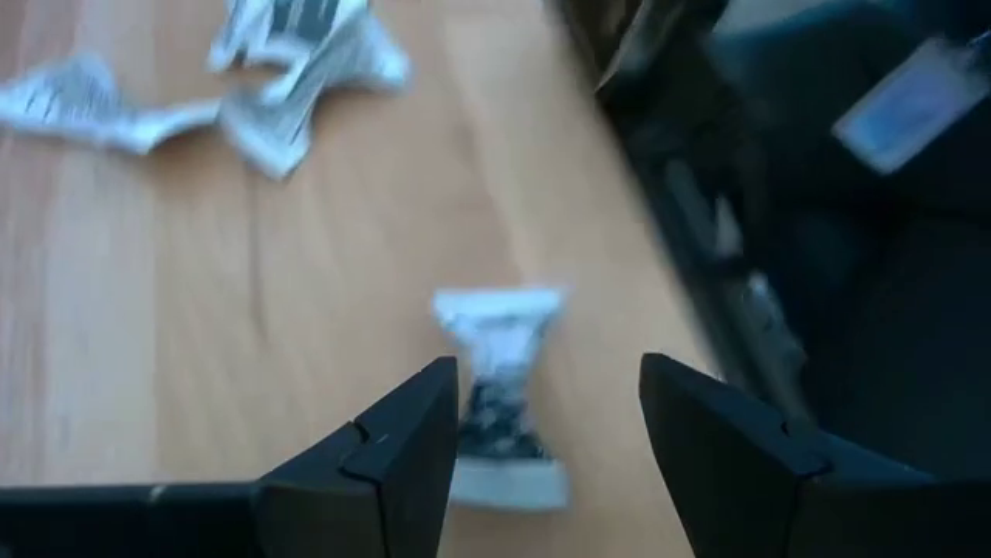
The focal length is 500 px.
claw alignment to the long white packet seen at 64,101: 5.3 inches to the left, 2.2 inches up
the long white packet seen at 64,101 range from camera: 5.6 inches
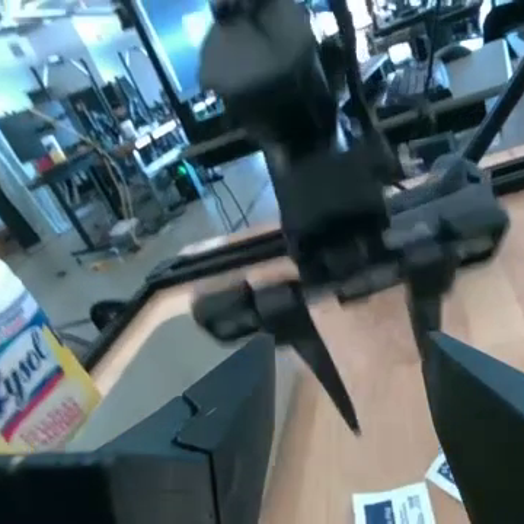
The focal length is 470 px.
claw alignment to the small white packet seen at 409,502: 2.3 inches to the right, 7.5 inches down
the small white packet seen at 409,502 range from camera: 11.8 inches
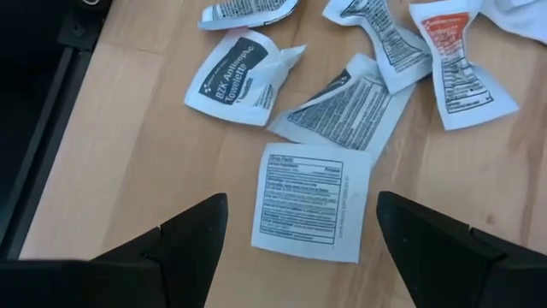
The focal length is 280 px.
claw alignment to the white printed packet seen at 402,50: 1.9 inches to the right, 2.2 inches up
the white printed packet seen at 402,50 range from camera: 5.0 inches
